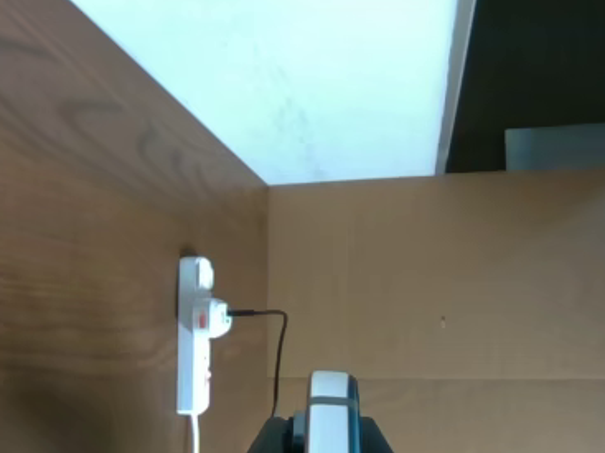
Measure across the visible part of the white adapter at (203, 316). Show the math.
Actual span: about 20.4 cm
Endpoints: (202, 411), (204, 259)
Apparent span = sqrt((204 - 202)^2 + (411 - 259)^2) = 152 px
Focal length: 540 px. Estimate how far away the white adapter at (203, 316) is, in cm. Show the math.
Depth = focal length * actual span / apparent span = 540 * 20.4 / 152 = 72.5 cm
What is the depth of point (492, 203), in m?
1.052
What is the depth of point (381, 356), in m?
1.063
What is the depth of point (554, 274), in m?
1.008
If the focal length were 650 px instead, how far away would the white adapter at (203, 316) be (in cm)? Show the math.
Depth = focal length * actual span / apparent span = 650 * 20.4 / 152 = 87.2 cm
